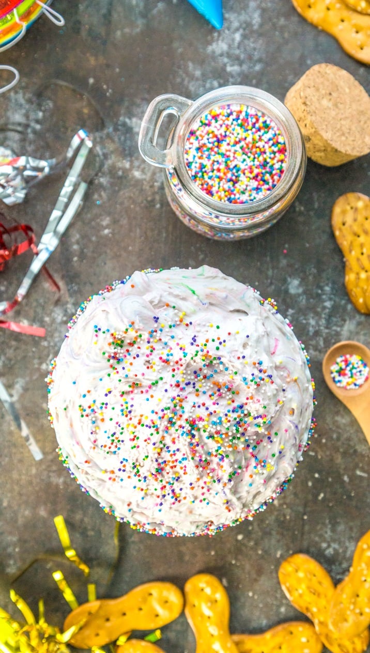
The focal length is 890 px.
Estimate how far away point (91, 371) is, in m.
0.357
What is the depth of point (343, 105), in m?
0.412
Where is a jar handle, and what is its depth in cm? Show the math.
Position in the image: (155, 126)
Edge pixels: (150, 162), (169, 94)
Size in the image = sqrt((169 - 150)^2 + (162 - 94)^2) = 71 px
Actual size ≈ 3.1 cm
Distance from the camera = focal length * actual size / size in the image = 890 * 3.1 / 71 = 38.9 cm
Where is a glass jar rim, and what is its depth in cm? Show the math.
Position in the image: (259, 105)
Edge pixels: (173, 168), (297, 125)
Size in the image = sqrt((297 - 173)^2 + (168 - 125)^2) = 131 px
Actual size ≈ 5.7 cm
Distance from the camera = focal length * actual size / size in the image = 890 * 5.7 / 131 = 38.7 cm
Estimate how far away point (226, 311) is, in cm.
36.7
